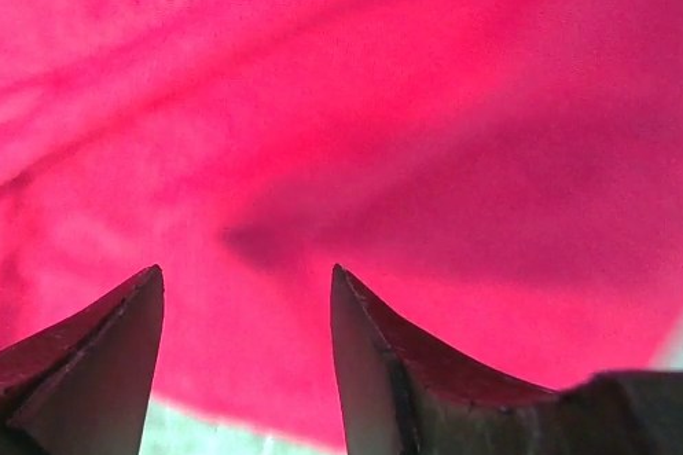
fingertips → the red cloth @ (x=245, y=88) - 58 mm
